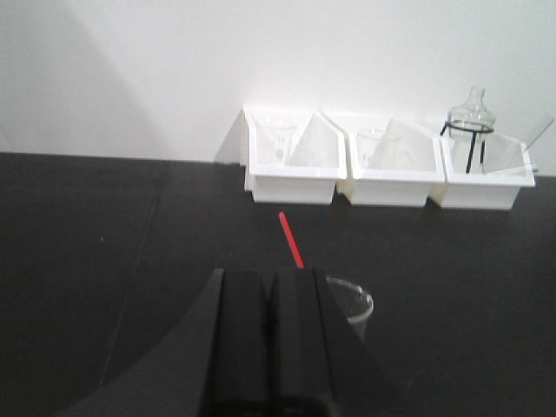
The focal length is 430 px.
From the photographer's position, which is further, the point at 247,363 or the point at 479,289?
the point at 479,289

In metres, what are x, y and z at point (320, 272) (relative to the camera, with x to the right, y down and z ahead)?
(0.013, 0.021, 0.110)

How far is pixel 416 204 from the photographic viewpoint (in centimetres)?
71.6

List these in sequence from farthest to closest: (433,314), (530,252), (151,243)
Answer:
1. (530,252)
2. (151,243)
3. (433,314)

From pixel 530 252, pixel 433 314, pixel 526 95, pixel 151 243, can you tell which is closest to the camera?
pixel 433 314

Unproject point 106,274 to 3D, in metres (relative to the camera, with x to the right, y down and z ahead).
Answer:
(-0.169, 0.089, 0.451)

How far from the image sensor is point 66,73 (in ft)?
2.493

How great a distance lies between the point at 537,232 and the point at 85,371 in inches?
25.69

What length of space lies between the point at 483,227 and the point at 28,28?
80.9 centimetres

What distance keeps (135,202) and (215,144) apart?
257 millimetres

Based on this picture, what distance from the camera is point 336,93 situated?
0.842m

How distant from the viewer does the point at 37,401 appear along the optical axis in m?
0.295

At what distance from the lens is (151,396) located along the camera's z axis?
0.065 metres

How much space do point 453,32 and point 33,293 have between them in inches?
32.36

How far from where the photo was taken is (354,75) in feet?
2.736

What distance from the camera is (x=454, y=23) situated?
82.5 cm

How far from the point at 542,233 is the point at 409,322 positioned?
0.377 m

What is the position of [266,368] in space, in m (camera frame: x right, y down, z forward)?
(0.000, 0.033, 0.080)

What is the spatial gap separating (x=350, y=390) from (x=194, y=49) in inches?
30.55

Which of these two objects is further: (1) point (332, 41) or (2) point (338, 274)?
(1) point (332, 41)

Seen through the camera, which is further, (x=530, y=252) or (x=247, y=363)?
(x=530, y=252)

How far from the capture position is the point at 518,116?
0.914m

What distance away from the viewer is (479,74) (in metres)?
0.869
